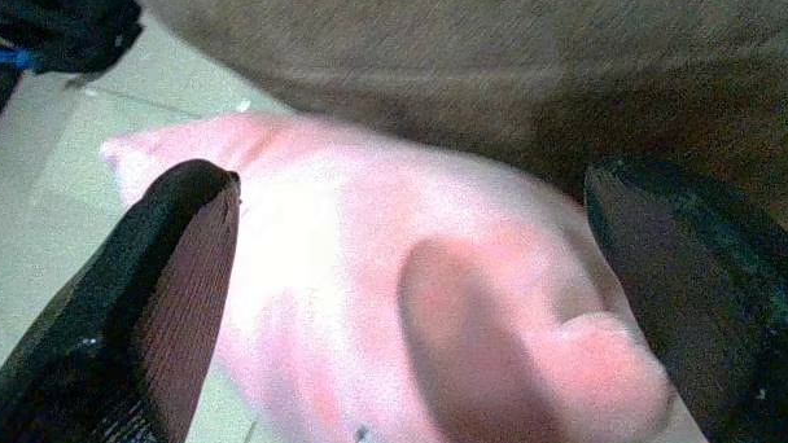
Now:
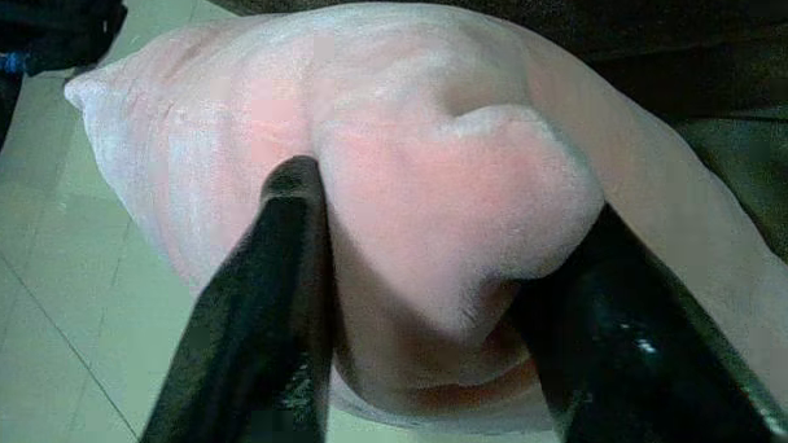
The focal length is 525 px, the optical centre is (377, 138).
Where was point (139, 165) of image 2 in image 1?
hidden
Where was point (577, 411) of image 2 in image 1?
on the gripper
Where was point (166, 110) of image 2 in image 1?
hidden
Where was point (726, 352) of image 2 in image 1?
on the gripper
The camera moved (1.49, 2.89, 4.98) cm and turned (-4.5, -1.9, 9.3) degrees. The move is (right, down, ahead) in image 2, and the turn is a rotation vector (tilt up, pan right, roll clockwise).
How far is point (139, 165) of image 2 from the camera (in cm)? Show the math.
Same point in image 1: hidden, so can't triangulate
Estimated depth ≈ 19.4 cm
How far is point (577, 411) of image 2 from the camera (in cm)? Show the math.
Same point in image 1: it moves with the camera, so can't triangulate
Estimated depth ≈ 6.0 cm
